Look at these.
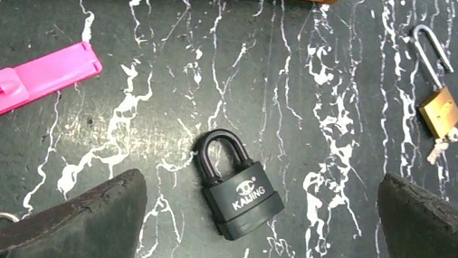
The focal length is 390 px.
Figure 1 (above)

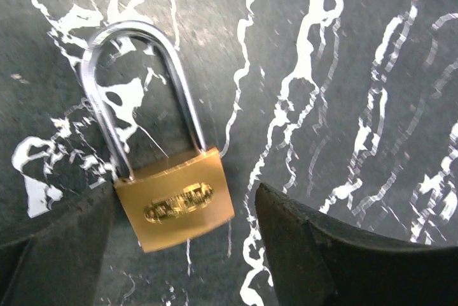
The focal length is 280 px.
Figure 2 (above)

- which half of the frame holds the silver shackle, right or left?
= left
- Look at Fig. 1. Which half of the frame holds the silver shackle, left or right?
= right
